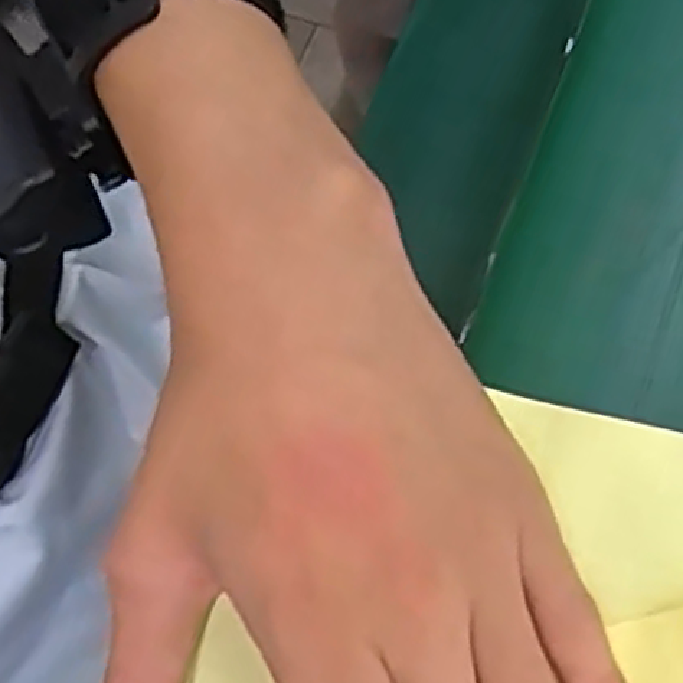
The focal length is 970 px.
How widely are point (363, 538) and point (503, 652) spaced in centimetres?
4.3

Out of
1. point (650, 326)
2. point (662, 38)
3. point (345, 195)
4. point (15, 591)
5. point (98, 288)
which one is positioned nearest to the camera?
point (345, 195)

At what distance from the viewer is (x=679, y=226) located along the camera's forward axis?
10.68 inches

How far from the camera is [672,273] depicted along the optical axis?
0.880ft

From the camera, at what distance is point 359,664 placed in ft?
0.692

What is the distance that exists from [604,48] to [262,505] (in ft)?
0.593

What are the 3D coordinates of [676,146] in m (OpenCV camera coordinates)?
(0.100, -0.058, 0.279)

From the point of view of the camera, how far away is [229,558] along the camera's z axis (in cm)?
22.8

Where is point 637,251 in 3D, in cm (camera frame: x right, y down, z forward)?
(8.6, -2.6, 27.2)

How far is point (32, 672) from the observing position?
1.354 feet

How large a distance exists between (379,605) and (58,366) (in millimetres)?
212

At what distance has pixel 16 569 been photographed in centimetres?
38.0

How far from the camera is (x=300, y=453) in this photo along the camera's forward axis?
0.221m

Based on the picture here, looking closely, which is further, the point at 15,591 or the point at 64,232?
the point at 15,591

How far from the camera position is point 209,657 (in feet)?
0.841

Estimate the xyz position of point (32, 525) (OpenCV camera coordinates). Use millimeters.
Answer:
(-110, 65, 375)

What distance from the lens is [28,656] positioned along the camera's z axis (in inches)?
15.95

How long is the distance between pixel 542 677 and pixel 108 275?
265 mm

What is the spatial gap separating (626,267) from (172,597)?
0.148m

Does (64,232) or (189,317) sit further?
(64,232)

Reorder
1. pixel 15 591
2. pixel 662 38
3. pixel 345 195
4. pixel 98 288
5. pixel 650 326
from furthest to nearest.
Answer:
pixel 98 288, pixel 15 591, pixel 662 38, pixel 650 326, pixel 345 195

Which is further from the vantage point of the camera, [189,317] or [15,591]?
[15,591]

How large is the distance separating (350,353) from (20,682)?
0.845ft
